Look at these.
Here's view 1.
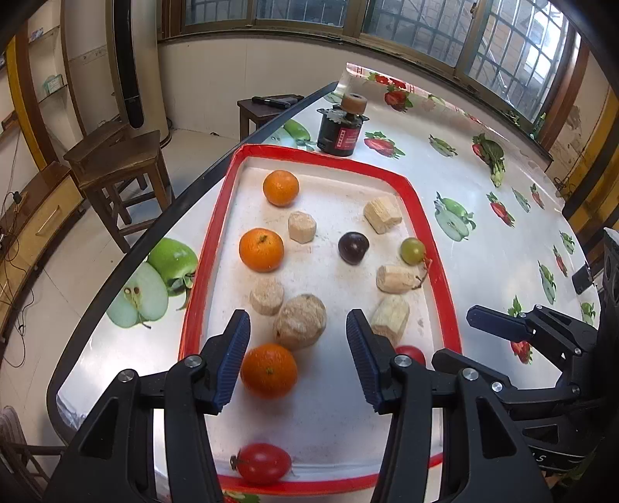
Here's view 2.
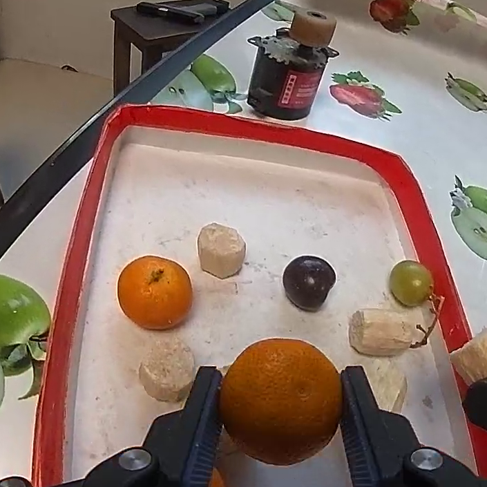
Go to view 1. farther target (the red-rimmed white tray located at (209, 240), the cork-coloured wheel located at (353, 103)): The cork-coloured wheel
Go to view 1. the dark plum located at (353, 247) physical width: 25 mm
